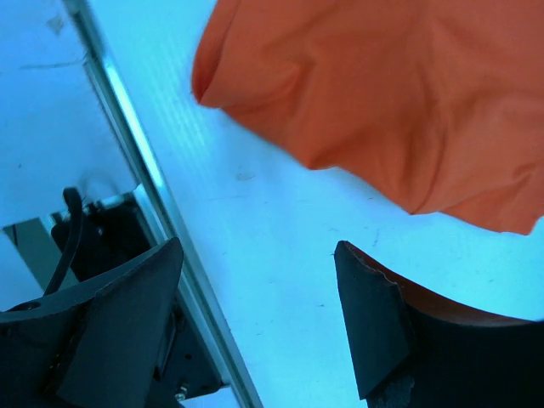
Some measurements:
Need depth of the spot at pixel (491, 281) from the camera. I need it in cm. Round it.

About 28 centimetres

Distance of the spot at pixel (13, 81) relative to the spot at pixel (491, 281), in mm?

About 393 millimetres

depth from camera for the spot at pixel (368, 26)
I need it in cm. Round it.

About 21 centimetres

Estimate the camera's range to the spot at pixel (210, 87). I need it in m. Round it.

About 0.19 metres

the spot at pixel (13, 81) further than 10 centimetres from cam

Yes

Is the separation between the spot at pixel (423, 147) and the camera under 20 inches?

Yes

